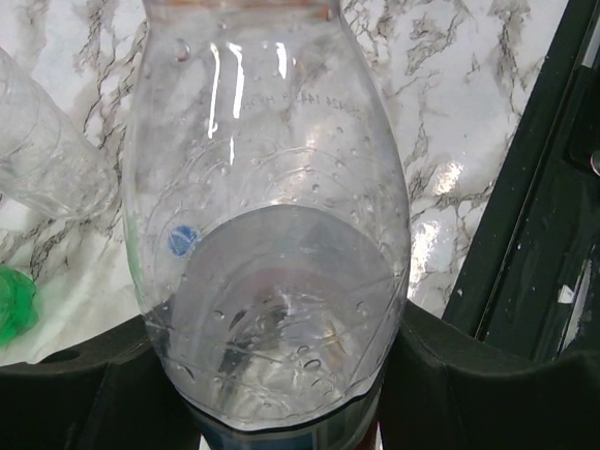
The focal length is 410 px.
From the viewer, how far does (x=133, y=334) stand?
0.089 m

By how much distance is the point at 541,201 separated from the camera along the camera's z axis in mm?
358

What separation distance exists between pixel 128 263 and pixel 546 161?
14.87 inches

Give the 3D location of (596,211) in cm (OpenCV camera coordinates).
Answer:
(26.7, -1.2, 35.5)

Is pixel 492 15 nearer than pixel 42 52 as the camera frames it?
No

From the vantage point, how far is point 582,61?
39.9 cm

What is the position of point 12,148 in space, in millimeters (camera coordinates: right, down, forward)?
(-150, -40, 214)

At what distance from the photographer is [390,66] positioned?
0.382 metres

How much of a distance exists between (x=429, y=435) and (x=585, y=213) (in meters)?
0.372

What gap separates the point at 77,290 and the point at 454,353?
12.43 inches

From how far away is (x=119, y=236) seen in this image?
0.328 metres

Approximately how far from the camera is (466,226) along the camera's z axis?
346 millimetres

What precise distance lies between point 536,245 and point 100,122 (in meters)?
0.393

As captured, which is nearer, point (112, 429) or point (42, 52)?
point (112, 429)

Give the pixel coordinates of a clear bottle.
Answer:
(271, 214)

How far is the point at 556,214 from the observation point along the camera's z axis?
35.4 centimetres

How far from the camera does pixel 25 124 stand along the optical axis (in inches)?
8.41

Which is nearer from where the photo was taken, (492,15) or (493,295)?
(493,295)
